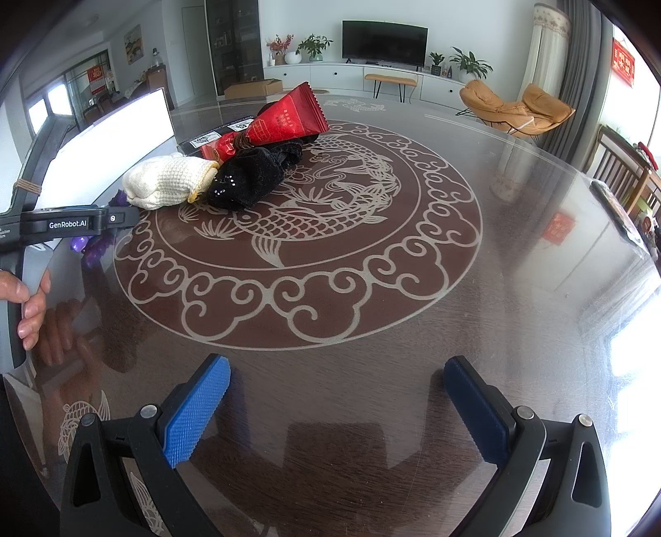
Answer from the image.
Q: The spot at (303, 469) is how far from the spot at (307, 78)? Give it in mm. Return JSON.
A: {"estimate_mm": 3138}
Q: how far away is the spot at (359, 336) from the camera in this shot
Give it in mm. Return JSON.
A: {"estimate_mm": 126}
Q: Based on this photo, what's the distance between the spot at (166, 249) and the spot at (279, 72)? Give it in mm. Return JSON.
A: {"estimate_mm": 3155}
Q: Estimate how far from the lens the spot at (166, 249) is. Give it in mm. Return JSON.
A: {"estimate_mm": 164}
Q: For this image, determine the depth of the spot at (303, 469). Give it in mm. Return JSON.
A: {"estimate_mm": 88}
Q: What's the range from the camera to the spot at (307, 78)? Give it in mm. Return JSON.
A: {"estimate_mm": 2133}
